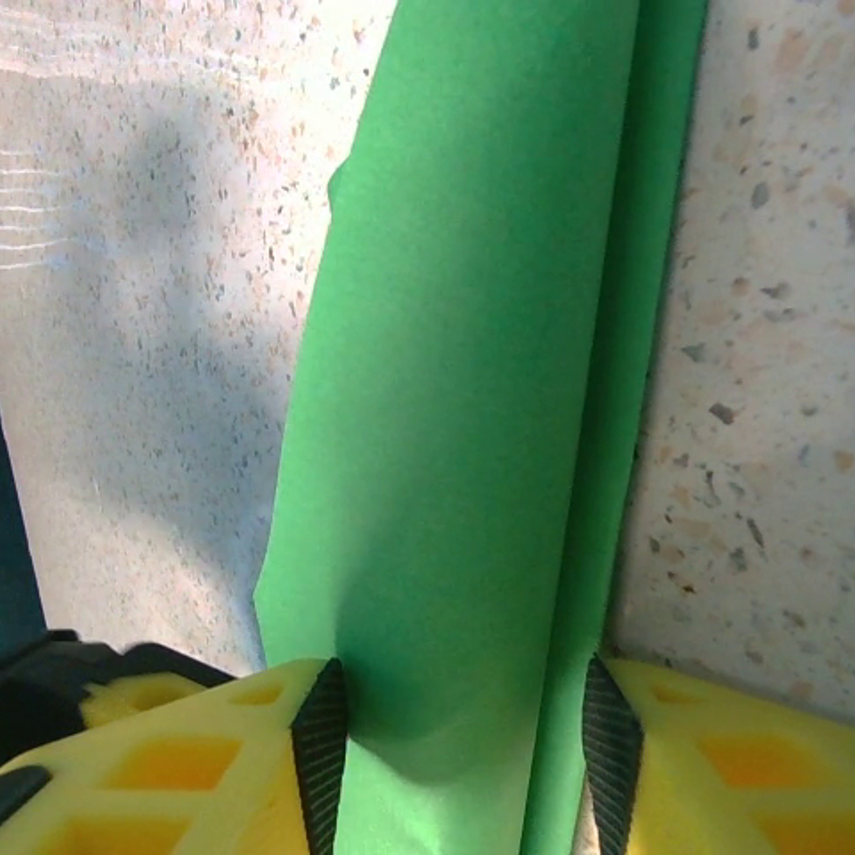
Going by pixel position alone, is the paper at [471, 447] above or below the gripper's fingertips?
Above
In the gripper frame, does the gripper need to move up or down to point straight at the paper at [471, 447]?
up
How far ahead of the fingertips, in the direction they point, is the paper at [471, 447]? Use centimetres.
0.5
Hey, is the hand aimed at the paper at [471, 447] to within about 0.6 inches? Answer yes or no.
No
